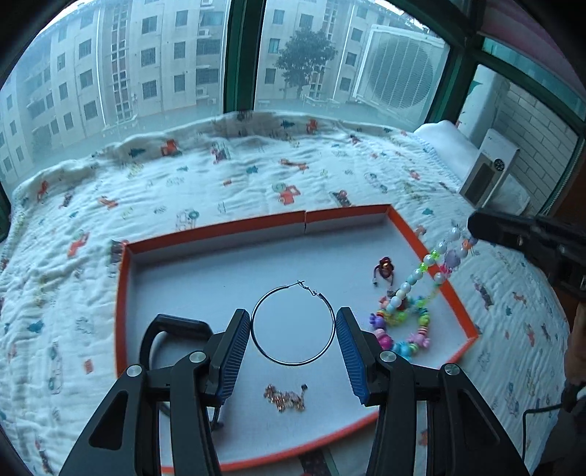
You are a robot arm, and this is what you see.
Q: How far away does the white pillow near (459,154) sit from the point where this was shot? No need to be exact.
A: 42 cm
